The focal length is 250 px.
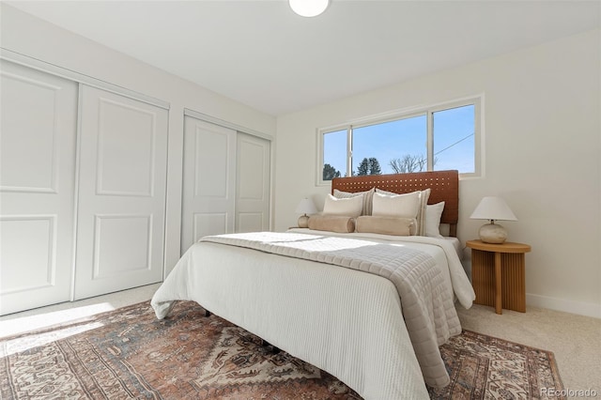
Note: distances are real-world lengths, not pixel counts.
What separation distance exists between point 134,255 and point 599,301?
422 cm

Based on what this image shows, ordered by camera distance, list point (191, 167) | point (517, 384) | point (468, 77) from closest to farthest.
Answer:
point (517, 384) < point (468, 77) < point (191, 167)

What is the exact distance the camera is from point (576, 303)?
2.11 m

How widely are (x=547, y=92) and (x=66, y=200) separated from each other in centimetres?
441

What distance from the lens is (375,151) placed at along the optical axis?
11.2ft

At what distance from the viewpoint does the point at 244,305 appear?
1.43m

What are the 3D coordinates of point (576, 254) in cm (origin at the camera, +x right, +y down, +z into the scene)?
(235, 47, 214)

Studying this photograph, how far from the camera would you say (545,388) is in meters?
1.19

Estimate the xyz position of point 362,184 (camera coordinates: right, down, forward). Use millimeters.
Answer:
(825, -205, 3307)

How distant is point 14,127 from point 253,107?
8.54 ft

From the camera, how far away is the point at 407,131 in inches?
125

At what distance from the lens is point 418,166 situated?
10.0 ft

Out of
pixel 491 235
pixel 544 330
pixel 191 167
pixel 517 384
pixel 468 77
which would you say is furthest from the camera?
pixel 191 167

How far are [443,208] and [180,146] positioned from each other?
3077 mm

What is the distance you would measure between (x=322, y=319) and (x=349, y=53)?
2439 millimetres

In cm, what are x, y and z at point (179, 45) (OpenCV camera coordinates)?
(-116, -148, 240)

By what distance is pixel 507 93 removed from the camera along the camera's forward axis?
2439 millimetres

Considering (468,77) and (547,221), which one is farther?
(468,77)

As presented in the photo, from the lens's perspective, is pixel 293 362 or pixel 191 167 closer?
pixel 293 362

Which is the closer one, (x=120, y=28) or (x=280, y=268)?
(x=280, y=268)

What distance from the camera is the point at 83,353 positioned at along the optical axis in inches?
56.0

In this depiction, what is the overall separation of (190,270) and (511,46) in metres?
3.42

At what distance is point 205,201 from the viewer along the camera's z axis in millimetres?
3322
